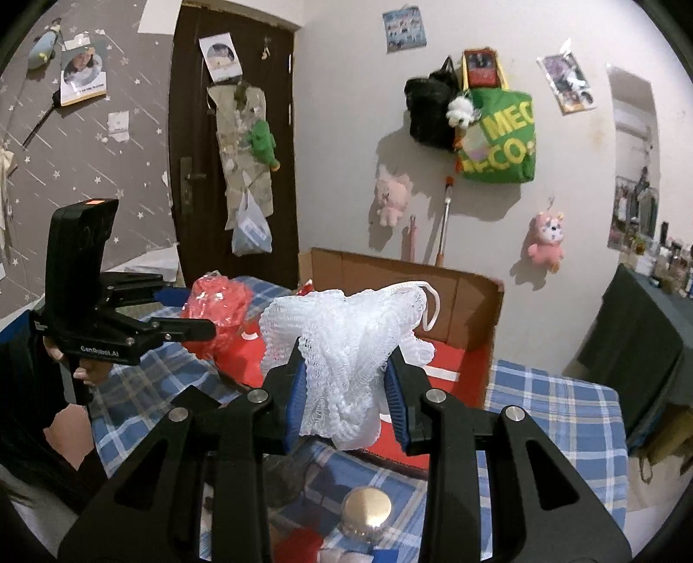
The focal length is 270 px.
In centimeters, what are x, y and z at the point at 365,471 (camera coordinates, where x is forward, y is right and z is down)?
(23.7, 2.4, 21.5)

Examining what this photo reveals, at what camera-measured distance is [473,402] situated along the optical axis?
0.285 meters

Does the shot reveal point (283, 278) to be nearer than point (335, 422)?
No

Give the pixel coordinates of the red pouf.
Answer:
(217, 312)

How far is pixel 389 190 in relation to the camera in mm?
1208

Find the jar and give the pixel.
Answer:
(366, 511)

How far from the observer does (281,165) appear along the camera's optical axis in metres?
1.479

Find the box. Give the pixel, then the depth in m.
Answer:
(407, 273), 0.436 m

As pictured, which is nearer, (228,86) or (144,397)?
(144,397)

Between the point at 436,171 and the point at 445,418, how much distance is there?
4.135 feet

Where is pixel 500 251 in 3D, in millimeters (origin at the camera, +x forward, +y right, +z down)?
(1086, 721, -113)

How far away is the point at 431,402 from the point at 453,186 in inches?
48.52

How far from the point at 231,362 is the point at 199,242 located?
0.970 metres

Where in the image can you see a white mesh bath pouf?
(347, 342)

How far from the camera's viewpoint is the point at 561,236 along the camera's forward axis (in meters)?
0.831

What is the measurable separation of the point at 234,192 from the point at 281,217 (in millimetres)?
410

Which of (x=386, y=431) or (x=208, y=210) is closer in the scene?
(x=386, y=431)

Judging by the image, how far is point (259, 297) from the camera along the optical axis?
632 mm

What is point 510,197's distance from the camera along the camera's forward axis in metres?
0.979

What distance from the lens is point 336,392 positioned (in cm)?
9.6

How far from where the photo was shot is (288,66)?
1.275 metres
